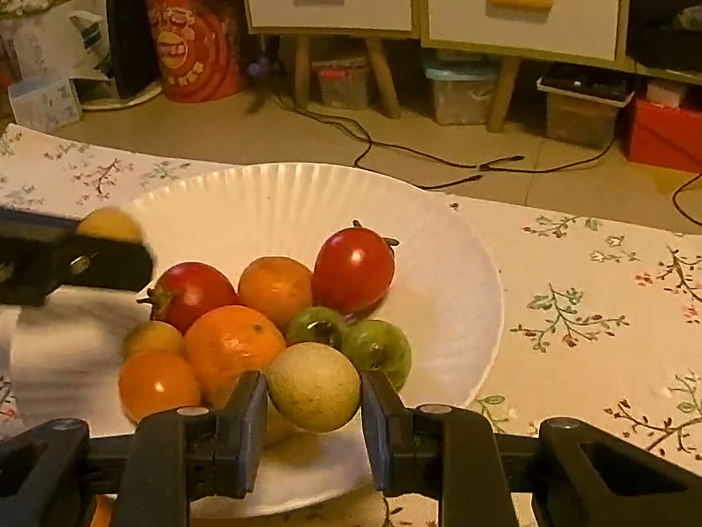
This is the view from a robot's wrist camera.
<question>A rangefinder aimed at the pale yellow fruit @ (x=315, y=383) accidentally measured the orange fruit @ (x=231, y=340) instead. Is the resulting reading for the pale yellow fruit @ (x=315, y=383) too high or too low?</question>
<answer>too high</answer>
<question>A person facing toward the camera: which side of the orange fruit @ (x=231, y=340) is the green fruit @ (x=376, y=344) on for them, right or left?</question>
<answer>left</answer>
<question>Could the gripper sweep through the whole right half of the photo and hit the orange fruit @ (x=231, y=340)?</question>
<answer>no</answer>
<question>If the only one of the orange fruit @ (x=231, y=340) and the pale yellow fruit @ (x=315, y=383) left unmoved is the one nearest the lens, is the pale yellow fruit @ (x=315, y=383) left unmoved?</question>
<answer>yes</answer>
